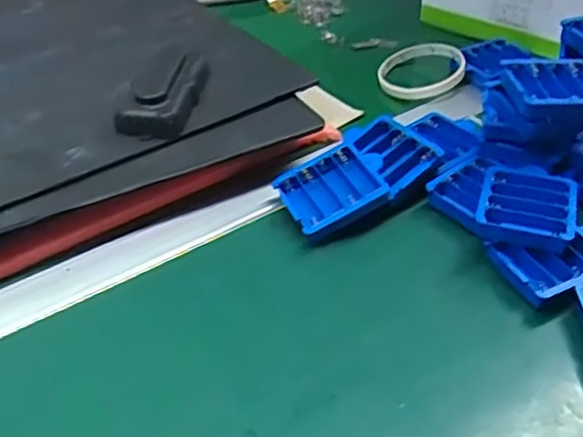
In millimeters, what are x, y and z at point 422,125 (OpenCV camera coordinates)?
(112, -79, 572)

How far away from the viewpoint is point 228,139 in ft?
1.675

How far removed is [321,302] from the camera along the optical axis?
448 mm

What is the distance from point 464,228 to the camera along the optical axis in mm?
489

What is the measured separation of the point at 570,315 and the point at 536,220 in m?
0.069

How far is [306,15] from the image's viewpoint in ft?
2.504

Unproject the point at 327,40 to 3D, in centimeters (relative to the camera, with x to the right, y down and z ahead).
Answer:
(3.8, -18.7, 71.4)

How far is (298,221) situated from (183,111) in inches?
4.67

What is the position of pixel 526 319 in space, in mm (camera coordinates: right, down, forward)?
(156, 67, 440)

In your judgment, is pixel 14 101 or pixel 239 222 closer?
pixel 239 222

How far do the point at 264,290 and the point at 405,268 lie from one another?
10.2 cm

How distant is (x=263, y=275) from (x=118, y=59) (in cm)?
25.5

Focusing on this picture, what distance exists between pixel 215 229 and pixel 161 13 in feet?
0.922

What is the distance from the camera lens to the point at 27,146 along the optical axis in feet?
1.638

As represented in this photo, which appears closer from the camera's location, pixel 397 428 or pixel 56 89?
pixel 397 428

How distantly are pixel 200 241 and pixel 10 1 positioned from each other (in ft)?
1.181

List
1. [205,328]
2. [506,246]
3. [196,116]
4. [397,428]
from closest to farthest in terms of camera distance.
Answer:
[397,428], [205,328], [506,246], [196,116]

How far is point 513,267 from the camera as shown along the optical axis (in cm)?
44.5

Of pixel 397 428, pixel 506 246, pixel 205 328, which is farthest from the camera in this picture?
pixel 506 246

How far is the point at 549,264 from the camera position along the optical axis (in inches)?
17.55

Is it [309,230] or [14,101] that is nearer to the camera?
[309,230]

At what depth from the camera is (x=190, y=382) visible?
0.391 metres

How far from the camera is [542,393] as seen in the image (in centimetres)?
39.2
